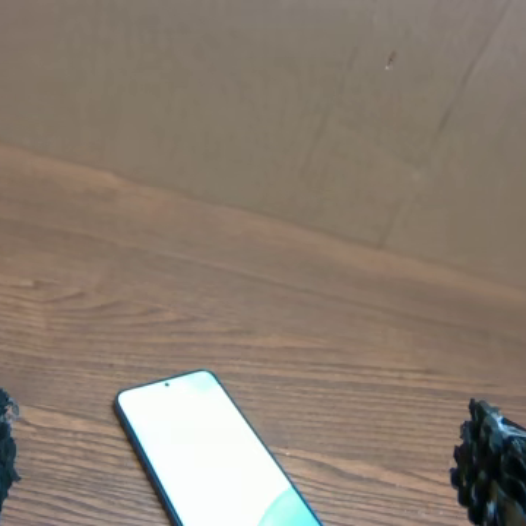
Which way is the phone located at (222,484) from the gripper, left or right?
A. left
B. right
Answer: A.
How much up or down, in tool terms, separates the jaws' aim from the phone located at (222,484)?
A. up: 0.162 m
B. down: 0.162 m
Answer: B.
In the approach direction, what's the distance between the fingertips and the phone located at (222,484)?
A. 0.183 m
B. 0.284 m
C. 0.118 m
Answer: C.
